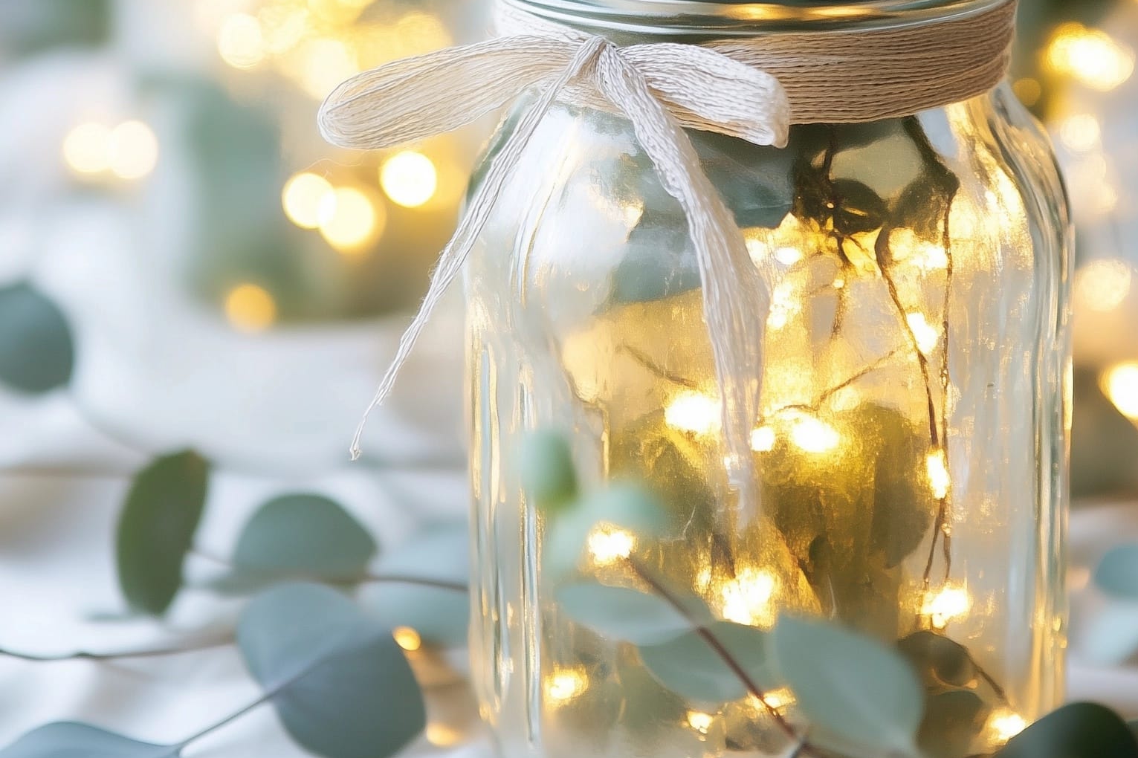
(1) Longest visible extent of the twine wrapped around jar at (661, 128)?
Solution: 3.7 inches
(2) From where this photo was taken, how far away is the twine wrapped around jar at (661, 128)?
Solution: 15.6 inches
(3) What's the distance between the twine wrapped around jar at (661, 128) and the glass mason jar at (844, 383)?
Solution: 1.8 inches
